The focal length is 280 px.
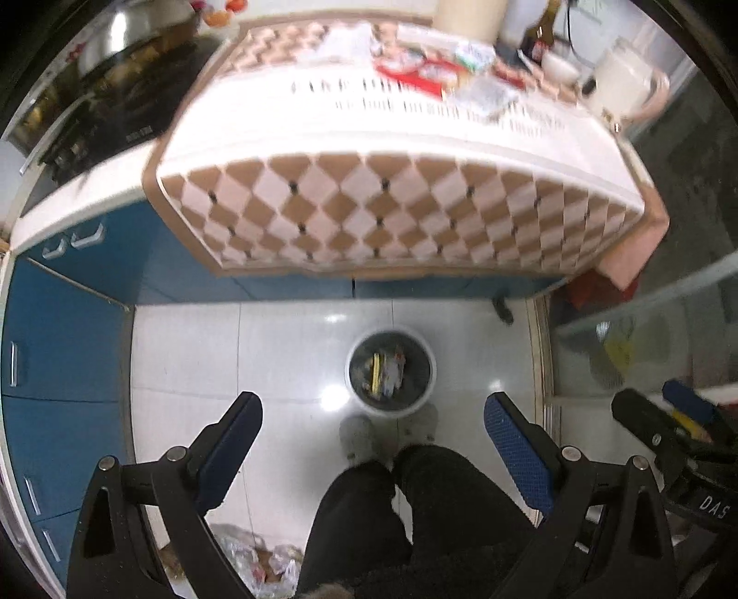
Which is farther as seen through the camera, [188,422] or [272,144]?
[188,422]

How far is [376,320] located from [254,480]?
0.772 metres

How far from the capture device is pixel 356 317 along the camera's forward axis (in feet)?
3.376

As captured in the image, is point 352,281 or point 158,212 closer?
point 158,212

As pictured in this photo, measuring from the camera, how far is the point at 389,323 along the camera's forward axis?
103.5cm

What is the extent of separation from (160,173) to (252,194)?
14.6cm

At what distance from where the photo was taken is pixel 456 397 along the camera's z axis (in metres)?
0.991

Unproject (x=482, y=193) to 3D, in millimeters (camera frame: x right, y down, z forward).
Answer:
(158, -171, 355)

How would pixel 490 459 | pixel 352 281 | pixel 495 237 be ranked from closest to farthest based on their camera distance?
pixel 495 237, pixel 352 281, pixel 490 459

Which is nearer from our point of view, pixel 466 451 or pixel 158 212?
pixel 158 212

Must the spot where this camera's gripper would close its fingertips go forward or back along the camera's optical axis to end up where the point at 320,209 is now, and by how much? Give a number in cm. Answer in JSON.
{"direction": "forward", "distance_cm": 24.9}

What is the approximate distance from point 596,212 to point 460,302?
73.3cm

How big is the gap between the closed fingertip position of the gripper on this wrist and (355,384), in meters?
0.669

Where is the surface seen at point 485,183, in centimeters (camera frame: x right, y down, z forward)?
(15.5, -17.8, 33.5)

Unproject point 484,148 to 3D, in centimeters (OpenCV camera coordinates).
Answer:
(14.5, -21.3, 29.7)

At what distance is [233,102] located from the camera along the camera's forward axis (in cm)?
30.3

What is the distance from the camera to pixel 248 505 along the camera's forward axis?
0.826 metres

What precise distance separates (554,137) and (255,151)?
45.1 cm

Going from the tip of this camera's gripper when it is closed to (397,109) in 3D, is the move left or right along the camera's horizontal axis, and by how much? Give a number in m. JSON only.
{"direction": "right", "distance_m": 0.034}

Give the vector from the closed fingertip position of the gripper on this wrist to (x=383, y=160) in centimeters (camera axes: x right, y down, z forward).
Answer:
(1.5, -21.9, 17.3)

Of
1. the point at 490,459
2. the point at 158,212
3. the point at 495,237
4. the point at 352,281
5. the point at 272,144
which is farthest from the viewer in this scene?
the point at 490,459

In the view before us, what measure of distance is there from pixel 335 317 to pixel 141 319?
89.7 centimetres

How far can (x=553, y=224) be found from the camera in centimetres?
40.6

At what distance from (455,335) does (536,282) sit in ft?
1.228

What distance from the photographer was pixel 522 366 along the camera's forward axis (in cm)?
103.5

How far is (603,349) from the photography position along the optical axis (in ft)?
2.378

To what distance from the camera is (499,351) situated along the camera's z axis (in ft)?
3.417
